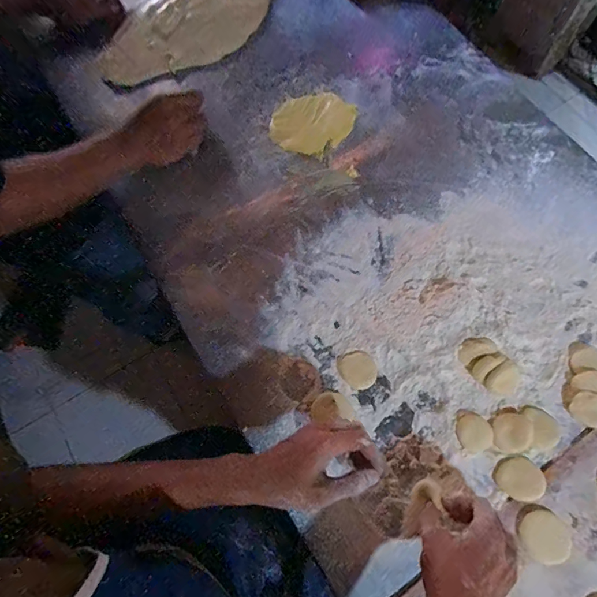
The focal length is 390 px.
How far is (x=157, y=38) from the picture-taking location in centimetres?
69.5

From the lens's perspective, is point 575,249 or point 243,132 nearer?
point 575,249

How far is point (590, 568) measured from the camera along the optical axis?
1.399 feet

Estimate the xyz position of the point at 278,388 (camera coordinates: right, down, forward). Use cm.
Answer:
(-2.6, 11.7, 50.4)

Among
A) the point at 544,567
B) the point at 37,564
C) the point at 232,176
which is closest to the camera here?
the point at 37,564

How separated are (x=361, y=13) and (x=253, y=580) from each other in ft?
2.845

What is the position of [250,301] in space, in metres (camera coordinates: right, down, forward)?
(-0.066, 0.004, 0.539)

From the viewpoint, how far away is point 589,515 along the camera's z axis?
44.4 centimetres

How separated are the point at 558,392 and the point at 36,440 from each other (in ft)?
2.002

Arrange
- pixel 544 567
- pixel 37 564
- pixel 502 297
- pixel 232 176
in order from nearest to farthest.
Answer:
pixel 37 564
pixel 544 567
pixel 502 297
pixel 232 176

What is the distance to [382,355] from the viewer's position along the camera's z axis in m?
0.500

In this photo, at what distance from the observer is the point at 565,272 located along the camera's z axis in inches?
20.95

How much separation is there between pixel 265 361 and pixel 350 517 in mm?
211

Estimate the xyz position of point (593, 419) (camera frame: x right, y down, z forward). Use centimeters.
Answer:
(35.6, 14.6, 47.2)

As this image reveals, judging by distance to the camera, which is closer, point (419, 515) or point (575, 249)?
point (419, 515)

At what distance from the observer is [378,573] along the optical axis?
0.438 m

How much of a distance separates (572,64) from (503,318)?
193.4cm

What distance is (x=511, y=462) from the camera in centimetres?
46.3

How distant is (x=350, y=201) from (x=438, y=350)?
0.248m

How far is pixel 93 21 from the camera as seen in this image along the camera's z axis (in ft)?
2.589

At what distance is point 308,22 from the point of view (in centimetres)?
69.5

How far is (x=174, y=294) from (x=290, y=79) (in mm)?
414

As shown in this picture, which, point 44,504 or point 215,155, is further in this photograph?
point 215,155
